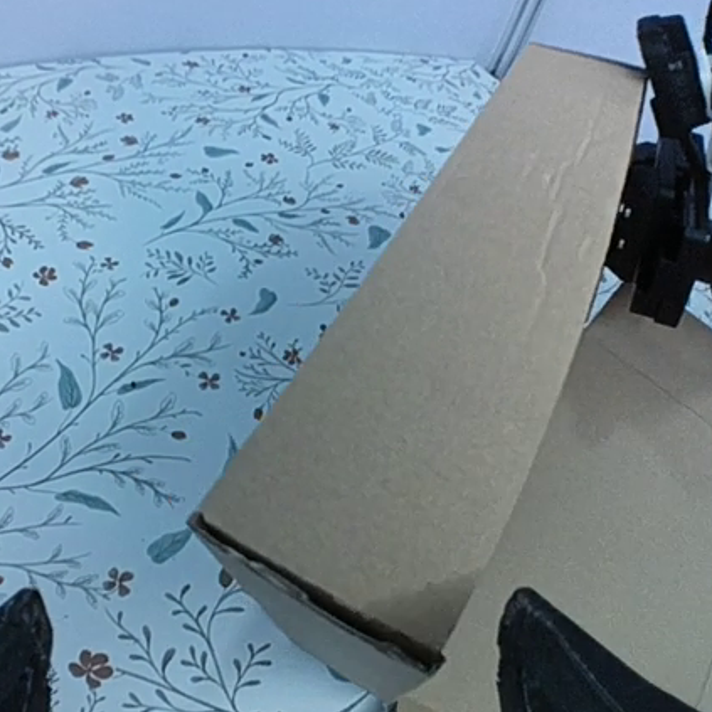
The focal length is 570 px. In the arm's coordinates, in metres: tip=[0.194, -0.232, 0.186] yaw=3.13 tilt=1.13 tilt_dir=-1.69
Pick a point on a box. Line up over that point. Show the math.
Box: pixel (398, 497)
Going straight down, the gripper lands at: (183, 689)
Offset right in the image ≈ 0.026 m
Offset up in the image ≈ 0.028 m
Image right, in the arm's axes = (cos(yaw), sin(yaw)) = (cos(3.13), sin(3.13)) = (-1.000, 0.012)
Image up, in the arm's axes = (-sin(yaw), cos(yaw)) = (-0.012, -1.000)
Move = offset right × image right + offset up × image up = 0.026 × (-1.000, 0.012) + 0.028 × (-0.012, -1.000) = (-0.026, -0.028) m
Target = tip + move = (0.194, -0.232) + (-0.026, -0.028) = (0.168, -0.260) m
Distance to move = √((-0.026)² + (-0.028)²) = 0.038 m
Lined up before the move (within 0.02 m)? 0.038 ≥ 0.02, so no
